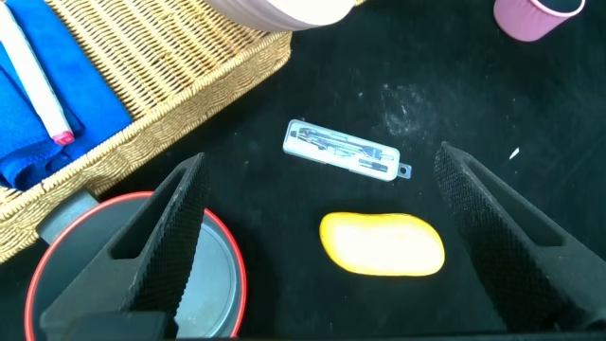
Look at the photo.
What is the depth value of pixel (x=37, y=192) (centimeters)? 21.9 cm
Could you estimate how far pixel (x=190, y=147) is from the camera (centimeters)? 31.3 cm
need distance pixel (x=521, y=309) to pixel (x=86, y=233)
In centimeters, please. 26.6 cm
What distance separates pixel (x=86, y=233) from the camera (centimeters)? 23.1 cm
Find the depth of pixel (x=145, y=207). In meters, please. 0.083 m
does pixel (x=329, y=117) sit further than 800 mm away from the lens Nope
